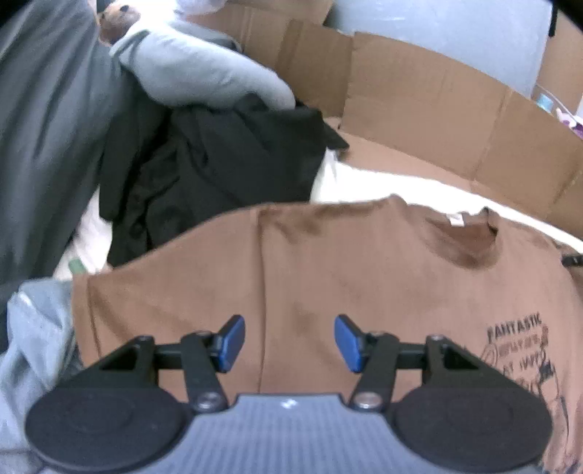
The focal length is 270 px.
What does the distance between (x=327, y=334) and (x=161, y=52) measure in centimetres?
32.6

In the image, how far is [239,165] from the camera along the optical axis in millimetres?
258

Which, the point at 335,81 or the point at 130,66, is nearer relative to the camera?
the point at 130,66

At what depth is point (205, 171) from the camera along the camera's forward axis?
25.9 cm

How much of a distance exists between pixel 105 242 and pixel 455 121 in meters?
0.566

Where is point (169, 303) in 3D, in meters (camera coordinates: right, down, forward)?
(-0.099, 0.045, 0.206)

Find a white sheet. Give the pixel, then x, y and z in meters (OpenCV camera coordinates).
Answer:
(364, 182), at (0.099, -0.085, 0.335)

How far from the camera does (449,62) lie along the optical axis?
30.1 cm

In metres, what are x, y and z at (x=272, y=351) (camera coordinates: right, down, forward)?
(-0.012, 0.077, 0.193)

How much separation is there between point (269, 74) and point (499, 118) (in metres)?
0.415

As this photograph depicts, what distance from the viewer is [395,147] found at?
0.440 meters

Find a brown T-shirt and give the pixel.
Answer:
(364, 276)

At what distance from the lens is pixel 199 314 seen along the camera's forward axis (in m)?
0.205

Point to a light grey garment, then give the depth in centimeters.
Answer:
(203, 72), 23.8 centimeters

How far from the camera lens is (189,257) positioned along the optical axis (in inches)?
8.75

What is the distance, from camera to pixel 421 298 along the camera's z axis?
0.752 feet

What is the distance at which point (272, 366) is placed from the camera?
187 millimetres

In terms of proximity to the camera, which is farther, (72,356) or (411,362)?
(72,356)

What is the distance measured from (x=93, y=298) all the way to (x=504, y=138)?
25.42 inches

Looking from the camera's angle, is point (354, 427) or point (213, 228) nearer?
point (354, 427)
